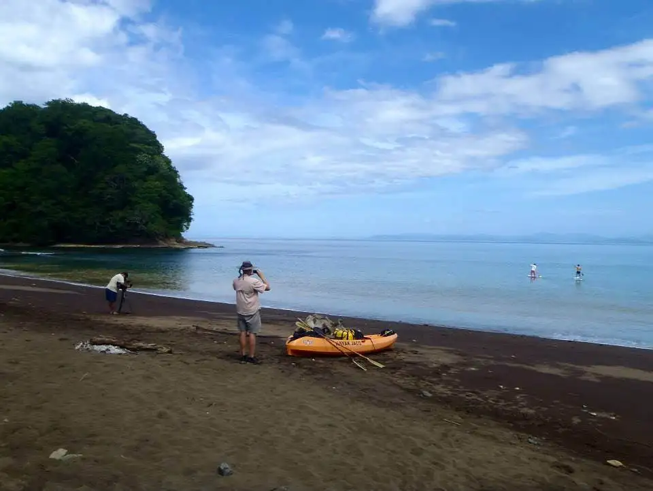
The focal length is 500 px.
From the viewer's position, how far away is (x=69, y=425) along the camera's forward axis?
509 cm

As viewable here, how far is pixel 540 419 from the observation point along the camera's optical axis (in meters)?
7.55

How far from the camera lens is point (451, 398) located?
832cm

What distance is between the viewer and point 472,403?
8133 mm

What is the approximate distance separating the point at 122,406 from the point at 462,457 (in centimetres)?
391

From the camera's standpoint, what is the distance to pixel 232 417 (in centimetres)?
598

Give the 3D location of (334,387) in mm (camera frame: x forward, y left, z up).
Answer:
(8203, -127, -2315)

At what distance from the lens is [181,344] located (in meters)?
10.7

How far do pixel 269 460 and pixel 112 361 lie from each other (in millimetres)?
4076

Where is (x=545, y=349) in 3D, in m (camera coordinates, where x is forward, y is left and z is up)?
(13.63, -5.92, -2.80)

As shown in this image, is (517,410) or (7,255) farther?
(7,255)

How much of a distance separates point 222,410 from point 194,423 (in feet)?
2.07

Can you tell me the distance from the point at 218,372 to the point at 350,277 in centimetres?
3313

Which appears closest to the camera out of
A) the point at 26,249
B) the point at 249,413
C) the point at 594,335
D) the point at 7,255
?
the point at 249,413

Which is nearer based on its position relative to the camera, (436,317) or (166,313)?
(166,313)

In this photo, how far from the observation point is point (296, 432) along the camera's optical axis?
18.8 ft

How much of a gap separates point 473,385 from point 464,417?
2.15 m

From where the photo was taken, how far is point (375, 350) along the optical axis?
11.3 metres

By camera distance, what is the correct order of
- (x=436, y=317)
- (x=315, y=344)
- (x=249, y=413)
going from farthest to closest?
1. (x=436, y=317)
2. (x=315, y=344)
3. (x=249, y=413)

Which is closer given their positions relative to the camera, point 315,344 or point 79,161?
point 315,344

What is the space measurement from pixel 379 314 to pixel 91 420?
16.6 metres

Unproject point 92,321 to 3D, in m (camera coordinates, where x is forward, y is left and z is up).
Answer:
(13.71, 6.36, -2.06)

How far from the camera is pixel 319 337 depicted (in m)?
10.5
